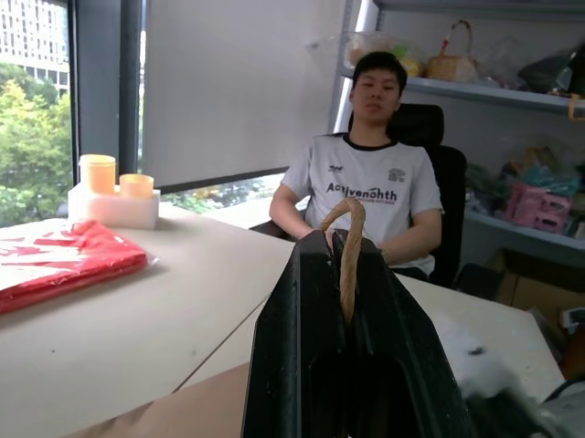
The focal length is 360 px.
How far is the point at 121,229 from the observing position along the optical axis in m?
0.648

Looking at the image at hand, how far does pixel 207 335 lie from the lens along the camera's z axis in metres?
0.411

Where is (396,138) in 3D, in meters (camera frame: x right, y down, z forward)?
(0.336, -0.269, 1.170)

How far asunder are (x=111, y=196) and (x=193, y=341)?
36.2 centimetres

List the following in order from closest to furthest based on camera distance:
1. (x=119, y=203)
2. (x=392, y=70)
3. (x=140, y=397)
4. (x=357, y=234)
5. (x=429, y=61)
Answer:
(x=357, y=234), (x=140, y=397), (x=119, y=203), (x=392, y=70), (x=429, y=61)

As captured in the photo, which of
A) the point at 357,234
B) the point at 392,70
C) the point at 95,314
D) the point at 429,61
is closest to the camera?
the point at 357,234

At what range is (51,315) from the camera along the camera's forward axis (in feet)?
1.305

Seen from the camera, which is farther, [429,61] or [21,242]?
[429,61]

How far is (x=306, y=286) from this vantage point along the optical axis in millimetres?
67

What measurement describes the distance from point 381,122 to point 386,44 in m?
0.509

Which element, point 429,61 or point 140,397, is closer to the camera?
point 140,397

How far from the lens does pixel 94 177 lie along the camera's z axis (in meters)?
0.626

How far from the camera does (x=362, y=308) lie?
0.205 feet

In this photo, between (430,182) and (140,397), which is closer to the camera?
(140,397)

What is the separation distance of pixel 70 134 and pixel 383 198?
90.9 cm

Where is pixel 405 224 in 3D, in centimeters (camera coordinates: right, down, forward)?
(33.2, 1.3, 106.1)

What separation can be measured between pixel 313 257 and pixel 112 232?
586 millimetres

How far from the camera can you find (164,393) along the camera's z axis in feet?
1.051

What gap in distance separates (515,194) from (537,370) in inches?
40.60

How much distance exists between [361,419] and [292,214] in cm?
100.5

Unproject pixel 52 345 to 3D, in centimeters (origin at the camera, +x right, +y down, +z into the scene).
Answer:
(-24.2, 12.6, 35.6)

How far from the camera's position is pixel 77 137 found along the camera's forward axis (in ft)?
3.261

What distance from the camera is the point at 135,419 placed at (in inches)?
11.28
